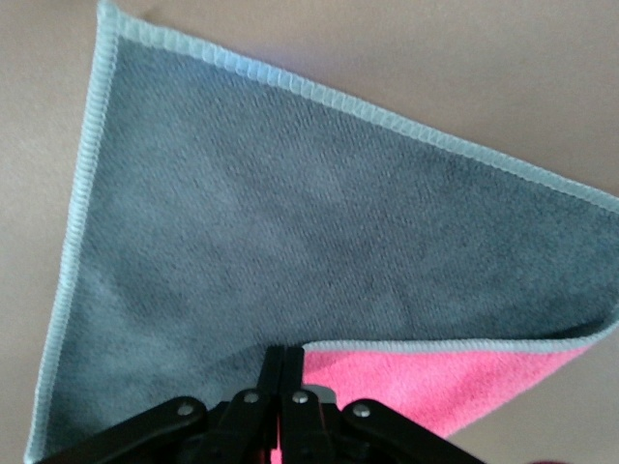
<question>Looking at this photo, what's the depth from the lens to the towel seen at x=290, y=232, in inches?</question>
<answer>5.9 in</answer>
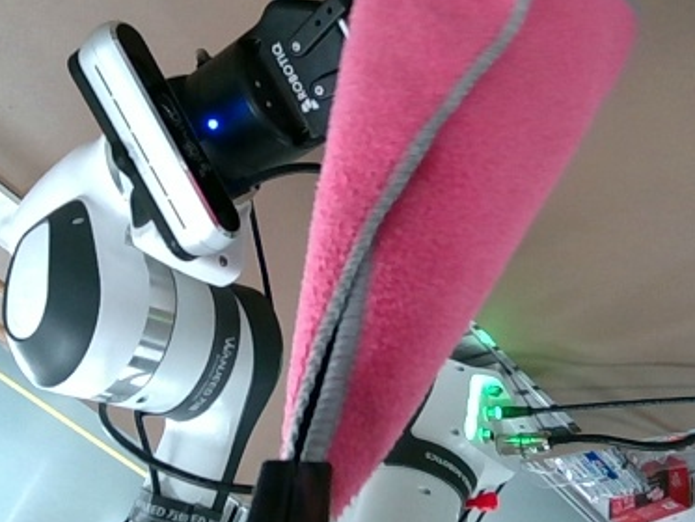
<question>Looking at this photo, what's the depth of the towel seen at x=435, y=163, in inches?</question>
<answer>6.9 in</answer>
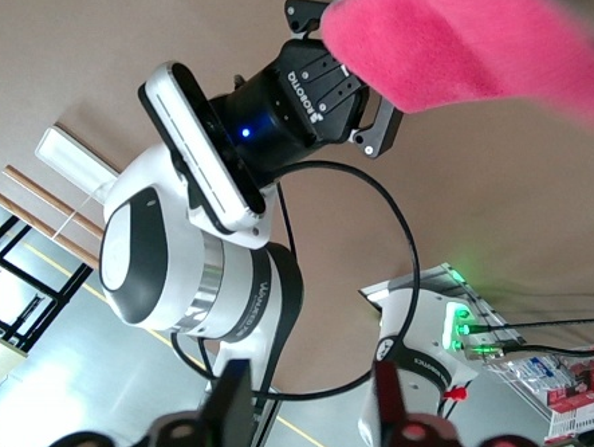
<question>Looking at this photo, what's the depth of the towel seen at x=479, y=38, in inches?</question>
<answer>9.8 in</answer>
